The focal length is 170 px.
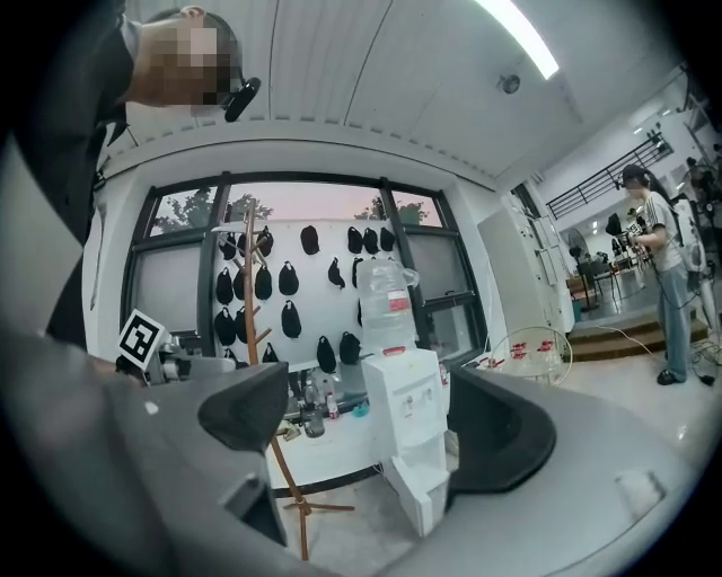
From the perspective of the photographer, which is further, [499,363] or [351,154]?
[351,154]

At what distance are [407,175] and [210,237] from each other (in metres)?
2.13

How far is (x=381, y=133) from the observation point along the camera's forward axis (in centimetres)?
150.3

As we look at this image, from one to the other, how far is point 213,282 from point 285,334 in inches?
27.09

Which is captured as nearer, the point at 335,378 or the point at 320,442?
the point at 320,442

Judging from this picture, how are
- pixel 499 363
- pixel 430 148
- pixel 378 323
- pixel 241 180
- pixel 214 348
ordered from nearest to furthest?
pixel 378 323 < pixel 214 348 < pixel 499 363 < pixel 241 180 < pixel 430 148

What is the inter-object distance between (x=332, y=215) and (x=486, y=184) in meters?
2.60

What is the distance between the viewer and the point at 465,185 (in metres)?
1.98

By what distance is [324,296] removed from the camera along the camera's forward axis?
1345mm

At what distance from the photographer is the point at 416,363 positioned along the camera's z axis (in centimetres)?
71.1

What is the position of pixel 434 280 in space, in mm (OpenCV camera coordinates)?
(734, -54, 1696)

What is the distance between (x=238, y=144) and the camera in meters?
1.05

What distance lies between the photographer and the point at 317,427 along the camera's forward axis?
2.805ft

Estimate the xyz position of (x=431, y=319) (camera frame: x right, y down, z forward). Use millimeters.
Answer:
(687, 350, 1657)

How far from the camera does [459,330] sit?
180.4 centimetres

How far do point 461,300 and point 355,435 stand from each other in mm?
1638

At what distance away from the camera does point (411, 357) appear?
28.82 inches
